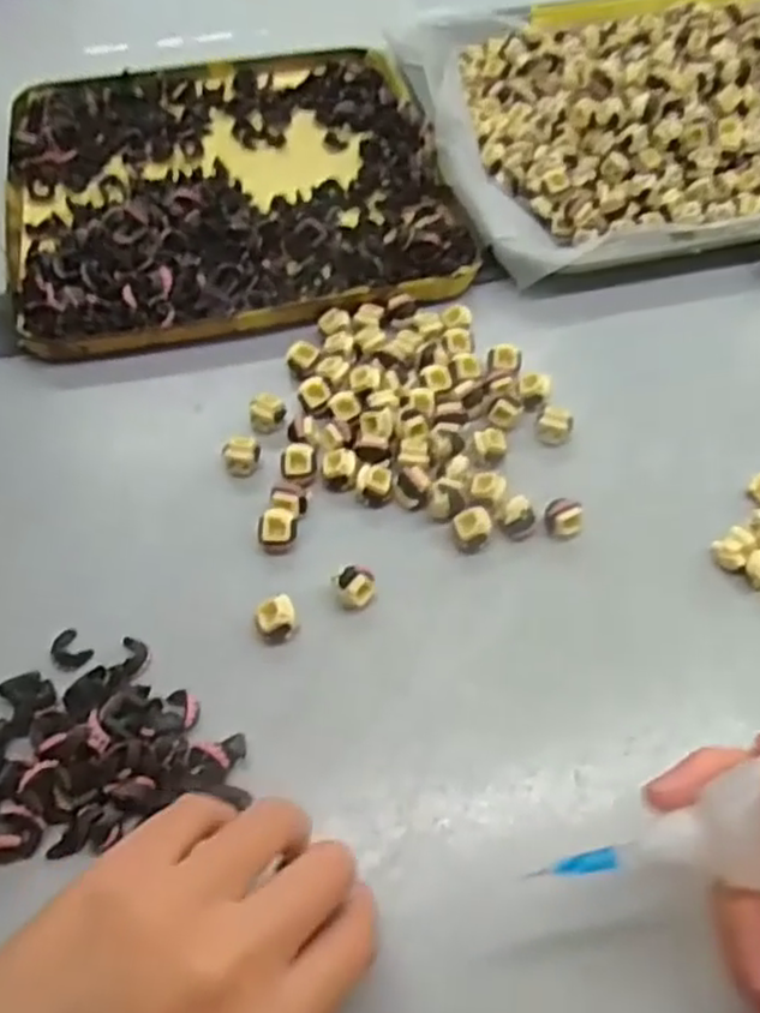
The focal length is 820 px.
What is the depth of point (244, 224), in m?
0.461
